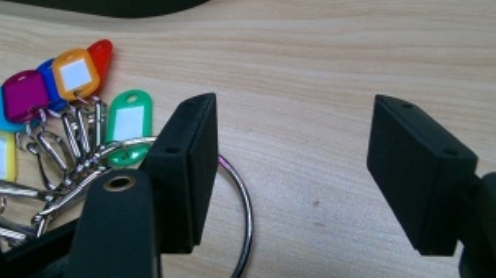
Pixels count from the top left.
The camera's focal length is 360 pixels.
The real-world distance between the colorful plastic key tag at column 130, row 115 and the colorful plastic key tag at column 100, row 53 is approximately 5.1 cm.
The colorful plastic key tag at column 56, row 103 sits 18.1 cm from the camera.
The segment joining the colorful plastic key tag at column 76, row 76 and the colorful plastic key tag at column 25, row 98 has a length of 2.7 cm.
